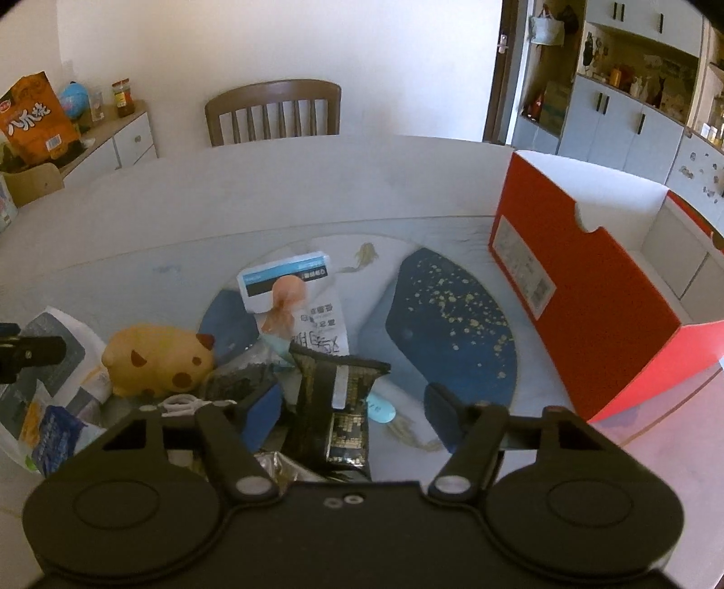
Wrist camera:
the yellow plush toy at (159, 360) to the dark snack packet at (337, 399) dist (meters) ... 0.110
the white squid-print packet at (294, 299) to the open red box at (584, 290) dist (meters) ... 0.203
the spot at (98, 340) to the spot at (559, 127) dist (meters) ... 2.874
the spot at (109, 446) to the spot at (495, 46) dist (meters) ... 1.457
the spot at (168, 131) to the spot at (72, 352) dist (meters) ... 1.144
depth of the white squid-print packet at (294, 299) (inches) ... 9.4
